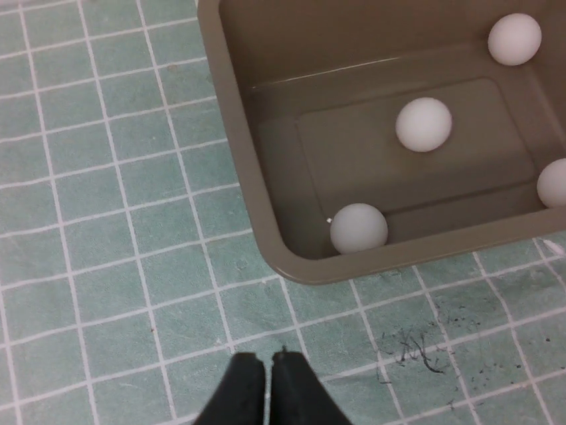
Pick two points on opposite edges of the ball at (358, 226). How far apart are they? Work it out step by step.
True span ≈ 3.9 cm
Opposite edges: (330, 233), (385, 220)
Apparent span = sqrt((385 - 330)^2 + (233 - 220)^2) = 57 px
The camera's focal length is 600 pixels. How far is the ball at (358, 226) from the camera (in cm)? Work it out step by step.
Distance = focal length * true span / apparent span = 600 * 3.9 / 57 = 41.1 cm
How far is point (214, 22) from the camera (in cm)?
39.2
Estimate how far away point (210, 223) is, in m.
0.44
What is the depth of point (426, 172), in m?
0.46
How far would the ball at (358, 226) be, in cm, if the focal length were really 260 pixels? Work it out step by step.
Distance = focal length * true span / apparent span = 260 * 3.9 / 57 = 17.8 cm
